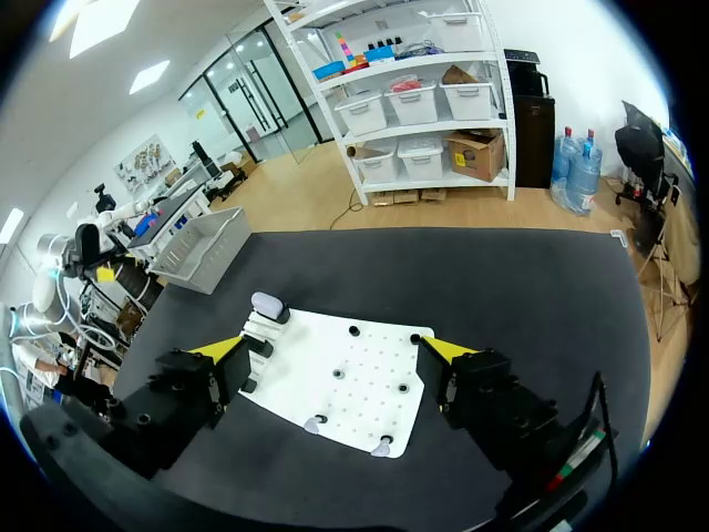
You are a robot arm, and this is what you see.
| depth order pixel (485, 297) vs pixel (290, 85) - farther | Pixel (290, 85). |
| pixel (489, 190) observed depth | 4.7 feet. |
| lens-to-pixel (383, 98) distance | 4.0 feet. |
